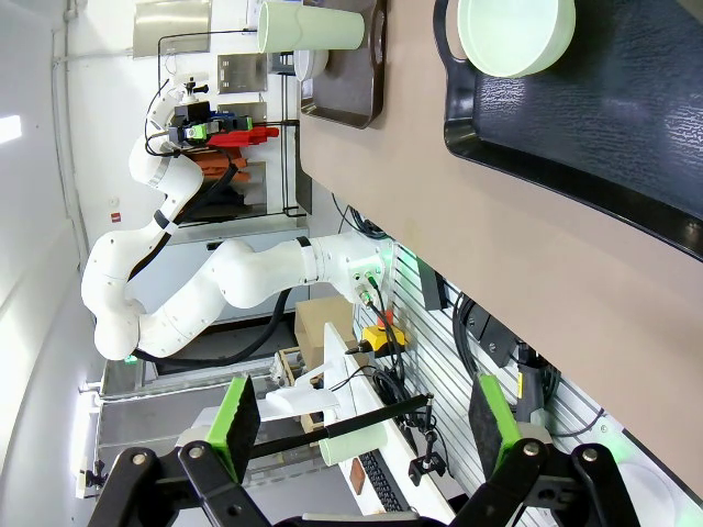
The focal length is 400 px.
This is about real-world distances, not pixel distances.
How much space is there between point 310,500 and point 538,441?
2979 millimetres

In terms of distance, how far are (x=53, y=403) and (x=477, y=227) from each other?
3.430 meters

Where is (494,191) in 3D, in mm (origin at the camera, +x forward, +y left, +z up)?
(372, -140, 84)

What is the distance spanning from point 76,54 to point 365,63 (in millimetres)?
4597

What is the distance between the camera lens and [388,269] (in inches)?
36.38

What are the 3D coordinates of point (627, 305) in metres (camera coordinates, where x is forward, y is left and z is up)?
(0.248, -0.205, -0.022)

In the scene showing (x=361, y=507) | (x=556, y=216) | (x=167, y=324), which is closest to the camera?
(x=556, y=216)

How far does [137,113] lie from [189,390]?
9.928ft

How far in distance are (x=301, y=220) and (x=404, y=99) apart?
13.133 ft

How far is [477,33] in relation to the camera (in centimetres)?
27.0

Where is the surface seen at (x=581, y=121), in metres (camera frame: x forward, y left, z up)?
(0.256, -0.176, 0.120)

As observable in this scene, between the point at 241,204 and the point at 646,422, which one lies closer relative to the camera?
the point at 646,422

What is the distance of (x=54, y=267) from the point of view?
9.772ft

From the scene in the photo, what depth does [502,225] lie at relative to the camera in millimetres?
371

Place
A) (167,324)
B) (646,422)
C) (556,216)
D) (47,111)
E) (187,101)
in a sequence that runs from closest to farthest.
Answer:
(646,422) < (556,216) < (187,101) < (167,324) < (47,111)

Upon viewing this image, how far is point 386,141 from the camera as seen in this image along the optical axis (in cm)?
56.8

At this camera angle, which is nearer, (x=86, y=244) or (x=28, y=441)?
(x=28, y=441)

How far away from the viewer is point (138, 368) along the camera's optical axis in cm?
365.9

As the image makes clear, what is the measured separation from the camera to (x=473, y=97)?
0.365 meters

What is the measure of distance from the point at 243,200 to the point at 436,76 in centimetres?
419.3

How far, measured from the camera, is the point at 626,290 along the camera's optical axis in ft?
0.812

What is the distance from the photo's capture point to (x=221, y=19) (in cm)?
351.0

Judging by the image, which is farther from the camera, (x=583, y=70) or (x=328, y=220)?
(x=328, y=220)
